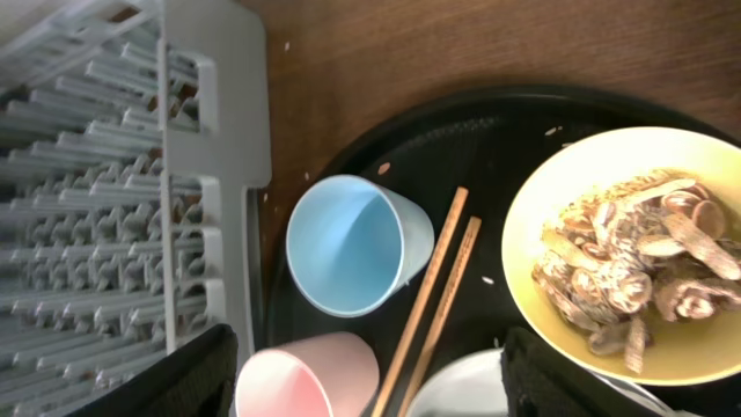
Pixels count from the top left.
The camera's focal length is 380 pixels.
Question: What forward distance along the gripper's axis separates the fingertips from the yellow bowl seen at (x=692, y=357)?
Answer: ~0.056 meters

Question: Forward gap along the gripper's pointing direction between gripper tips and the round tray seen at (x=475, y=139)?
Answer: ~0.183 meters

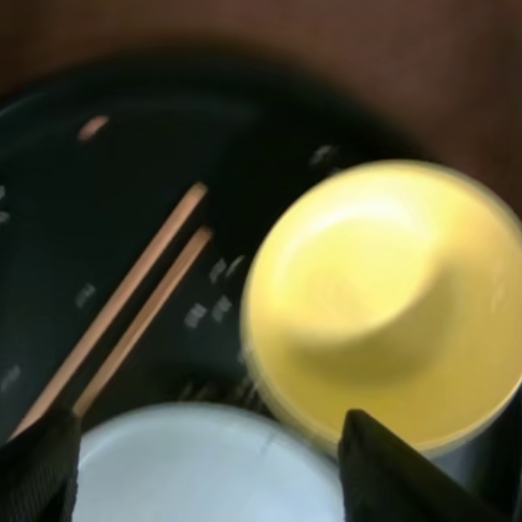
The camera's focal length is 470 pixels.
Question: What forward distance along the gripper's axis separates the fingertips from the yellow bowl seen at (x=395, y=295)?
Answer: ~0.127 meters

Question: Forward gap along the gripper's pointing direction between gripper tips and the pale grey-white round plate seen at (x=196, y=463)?
Answer: ~0.107 meters

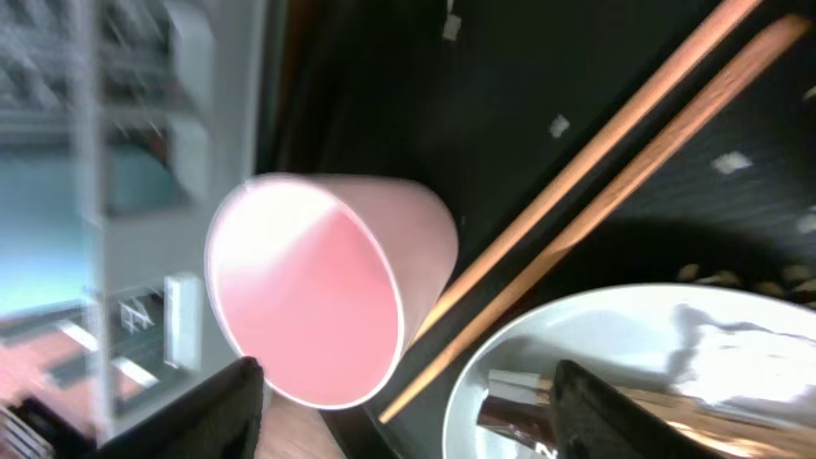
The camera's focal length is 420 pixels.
Question: What forward distance along the gripper's axis separates the fingertips from the pale grey-white round plate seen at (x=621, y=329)?
Answer: ~0.063 meters

Question: Forward gap along the gripper's pointing direction between gripper tips and the pink cup?
Answer: ~0.061 meters

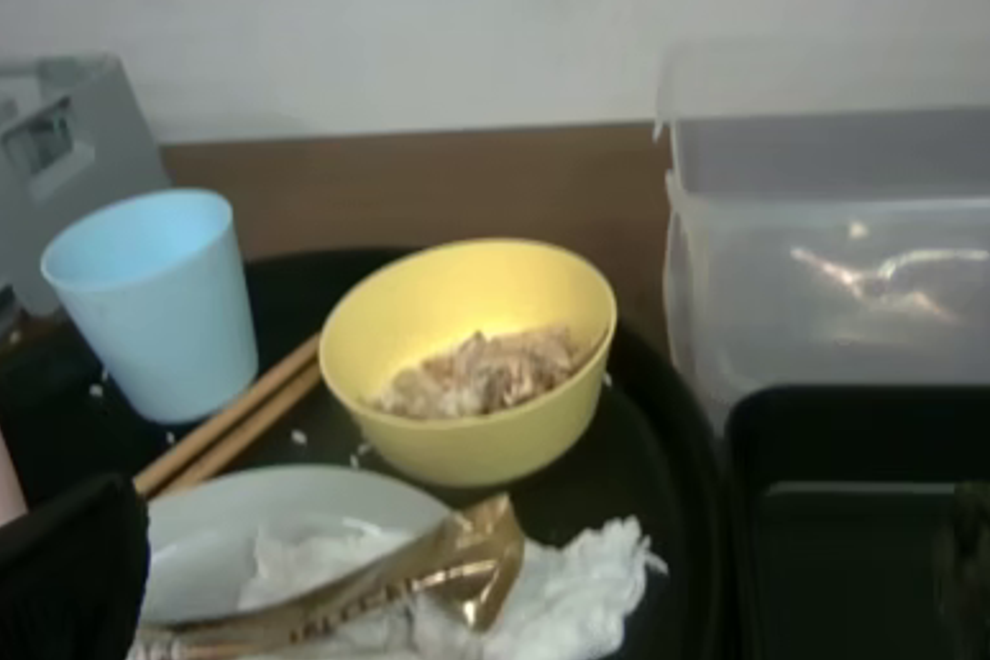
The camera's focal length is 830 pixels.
Question: What forward distance along the gripper's axis separates the fingertips from the pale grey-white round plate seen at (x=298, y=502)?
Answer: ~0.160 meters

Question: Forward gap along the gripper's pointing direction between gripper tips and the yellow bowl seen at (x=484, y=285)?
Answer: ~0.265 meters

